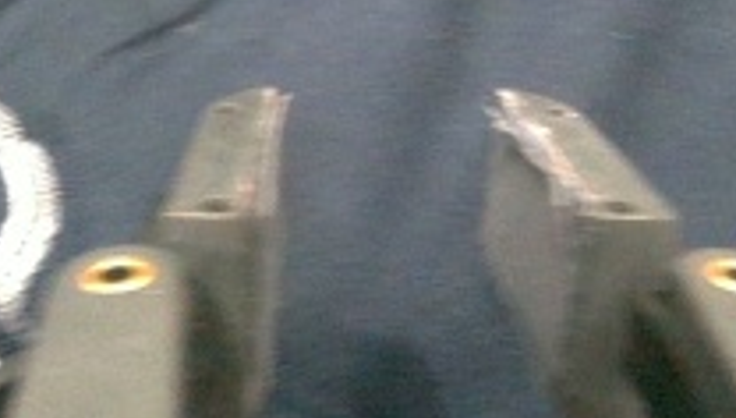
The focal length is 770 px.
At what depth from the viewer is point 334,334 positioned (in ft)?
0.499

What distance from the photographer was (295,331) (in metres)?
0.152

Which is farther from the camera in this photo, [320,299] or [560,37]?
[560,37]

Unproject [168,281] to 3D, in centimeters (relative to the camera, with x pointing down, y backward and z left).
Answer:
(0.7, -7.0, 1.8)

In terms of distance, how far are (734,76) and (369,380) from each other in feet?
0.384

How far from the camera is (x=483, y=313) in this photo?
15.4 cm

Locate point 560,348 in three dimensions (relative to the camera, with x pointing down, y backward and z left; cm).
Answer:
(1.4, -8.3, -2.0)

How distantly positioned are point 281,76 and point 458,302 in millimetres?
75

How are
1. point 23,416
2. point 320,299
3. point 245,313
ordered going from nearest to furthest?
point 23,416 < point 245,313 < point 320,299

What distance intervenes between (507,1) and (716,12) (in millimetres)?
54

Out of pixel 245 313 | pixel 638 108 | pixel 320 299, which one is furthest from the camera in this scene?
pixel 638 108

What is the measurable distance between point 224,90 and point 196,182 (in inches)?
4.38

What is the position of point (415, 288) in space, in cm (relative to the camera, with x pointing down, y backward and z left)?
(1.6, -15.8, -0.9)

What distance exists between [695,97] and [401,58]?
71mm

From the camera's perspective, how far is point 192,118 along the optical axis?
18.3 centimetres

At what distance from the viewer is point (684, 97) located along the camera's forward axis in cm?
18.5

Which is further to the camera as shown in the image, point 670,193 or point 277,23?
point 277,23

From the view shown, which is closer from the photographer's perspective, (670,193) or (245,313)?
(245,313)

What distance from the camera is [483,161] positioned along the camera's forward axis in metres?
0.172

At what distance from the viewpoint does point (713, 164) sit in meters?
0.175

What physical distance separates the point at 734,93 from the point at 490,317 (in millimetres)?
86

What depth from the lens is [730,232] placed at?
16.6 cm

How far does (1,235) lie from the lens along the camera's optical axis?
16.8cm
